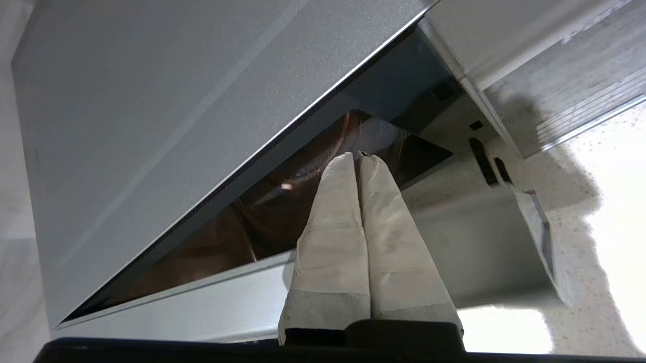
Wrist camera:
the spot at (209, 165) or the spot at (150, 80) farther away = spot at (150, 80)
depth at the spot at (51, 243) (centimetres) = 29.5
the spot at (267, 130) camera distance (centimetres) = 13.8
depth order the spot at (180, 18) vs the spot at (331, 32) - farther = spot at (180, 18)
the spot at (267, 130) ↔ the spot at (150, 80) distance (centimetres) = 11.2
